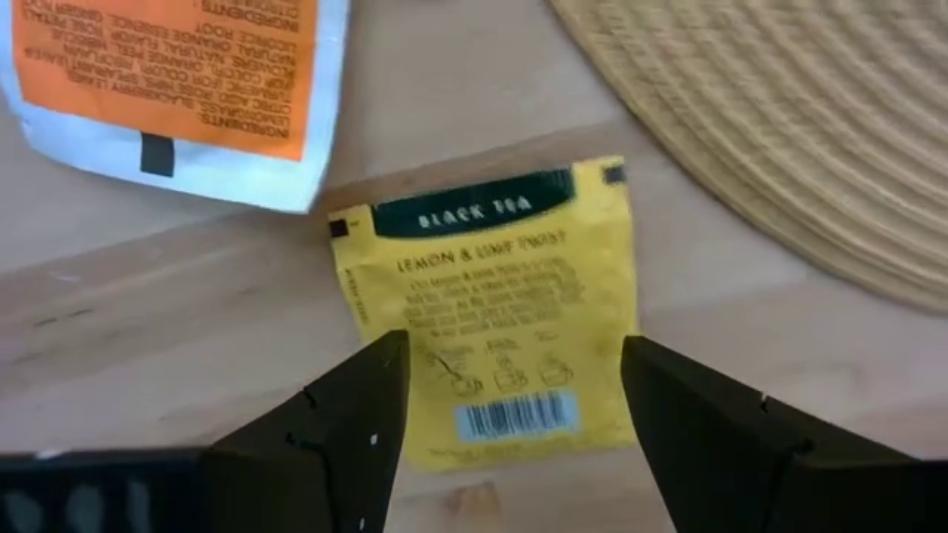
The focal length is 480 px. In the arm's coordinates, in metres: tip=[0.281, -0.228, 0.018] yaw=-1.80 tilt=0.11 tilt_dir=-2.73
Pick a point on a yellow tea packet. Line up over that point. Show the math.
Yellow tea packet: at (489, 310)
Going straight down, the gripper lands at: (519, 340)
Error right in the picture ≈ -0.007 m
Error up in the picture ≈ 0.009 m
Picture right, in the arm's axes = (cos(yaw), sin(yaw)) = (cos(-1.80), sin(-1.80)) = (-0.227, -0.974)
Picture up, in the arm's axes = (-sin(yaw), cos(yaw)) = (0.974, -0.227)
Move = error right × picture right + error up × picture up = -0.007 × (-0.227, -0.974) + 0.009 × (0.974, -0.227) = (0.010, 0.005) m
Target = tip + move = (0.281, -0.228) + (0.010, 0.005) = (0.291, -0.223) m
Distance to move = √(0.010² + 0.005²) = 0.011 m
Lined up before moving (within 0.02 m)? 0.011 < 0.02, so yes
